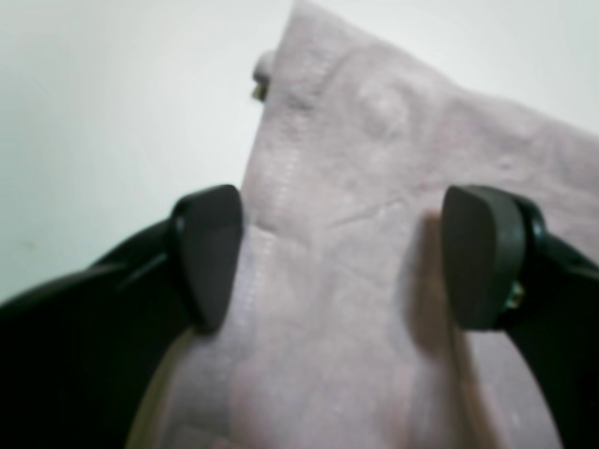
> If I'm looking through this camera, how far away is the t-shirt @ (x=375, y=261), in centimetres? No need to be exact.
12 cm.
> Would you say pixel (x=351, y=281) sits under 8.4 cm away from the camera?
No.
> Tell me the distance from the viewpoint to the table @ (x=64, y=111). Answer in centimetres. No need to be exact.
13 cm.
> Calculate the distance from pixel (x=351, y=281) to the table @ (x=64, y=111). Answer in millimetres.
118 mm.
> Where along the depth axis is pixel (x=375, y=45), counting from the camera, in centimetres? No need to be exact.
13 cm.
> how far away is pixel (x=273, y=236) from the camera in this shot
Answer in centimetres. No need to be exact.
12 cm.
